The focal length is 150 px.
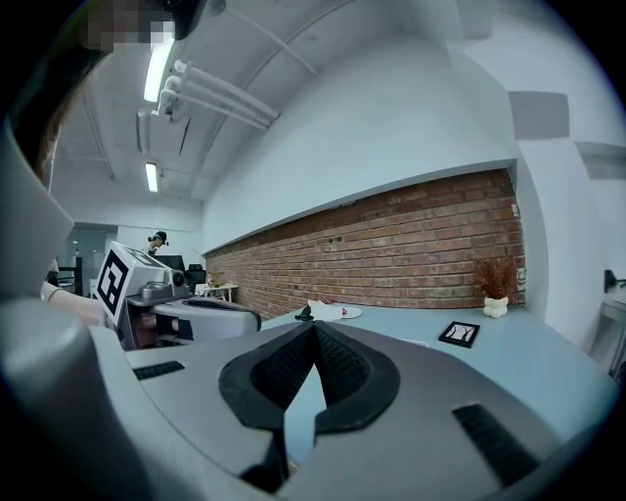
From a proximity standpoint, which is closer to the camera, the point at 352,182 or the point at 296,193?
the point at 352,182

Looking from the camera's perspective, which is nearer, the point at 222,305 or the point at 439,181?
the point at 222,305

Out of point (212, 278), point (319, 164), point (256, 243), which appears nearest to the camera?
point (319, 164)

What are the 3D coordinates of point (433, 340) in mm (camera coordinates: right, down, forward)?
(400, 308, 368)

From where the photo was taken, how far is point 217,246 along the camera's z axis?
2.464 m

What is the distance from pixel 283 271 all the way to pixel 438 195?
1337mm

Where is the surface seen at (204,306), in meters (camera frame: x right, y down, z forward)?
(-0.135, 0.071, 0.149)

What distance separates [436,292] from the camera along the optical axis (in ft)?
2.028

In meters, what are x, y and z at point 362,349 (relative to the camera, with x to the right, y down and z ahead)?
(0.024, 0.050, 0.063)

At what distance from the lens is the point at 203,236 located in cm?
342.0

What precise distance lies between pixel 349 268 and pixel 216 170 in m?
3.561

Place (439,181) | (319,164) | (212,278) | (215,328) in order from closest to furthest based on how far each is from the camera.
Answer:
(215,328)
(439,181)
(319,164)
(212,278)

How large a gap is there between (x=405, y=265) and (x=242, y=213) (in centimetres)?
186.7

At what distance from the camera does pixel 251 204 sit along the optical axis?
161.9 cm

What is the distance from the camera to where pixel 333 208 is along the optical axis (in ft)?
3.479

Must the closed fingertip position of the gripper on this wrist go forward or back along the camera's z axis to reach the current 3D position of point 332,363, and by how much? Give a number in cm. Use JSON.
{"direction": "back", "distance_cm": 2.9}

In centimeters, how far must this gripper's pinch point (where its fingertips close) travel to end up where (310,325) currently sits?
0.7

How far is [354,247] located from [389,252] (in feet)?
0.750

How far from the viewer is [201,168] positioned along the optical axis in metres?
2.552

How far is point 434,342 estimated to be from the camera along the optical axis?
350mm

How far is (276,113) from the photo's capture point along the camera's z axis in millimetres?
1407

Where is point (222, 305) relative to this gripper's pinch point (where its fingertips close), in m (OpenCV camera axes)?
(-0.100, 0.014, 0.042)

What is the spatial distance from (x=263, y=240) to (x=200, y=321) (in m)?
1.630

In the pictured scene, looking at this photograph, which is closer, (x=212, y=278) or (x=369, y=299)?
(x=369, y=299)

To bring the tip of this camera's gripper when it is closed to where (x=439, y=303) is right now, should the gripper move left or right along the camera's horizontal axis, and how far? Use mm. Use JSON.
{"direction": "right", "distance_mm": 653}

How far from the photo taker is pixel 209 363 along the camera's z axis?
0.140 feet

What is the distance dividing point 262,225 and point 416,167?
133.5 cm
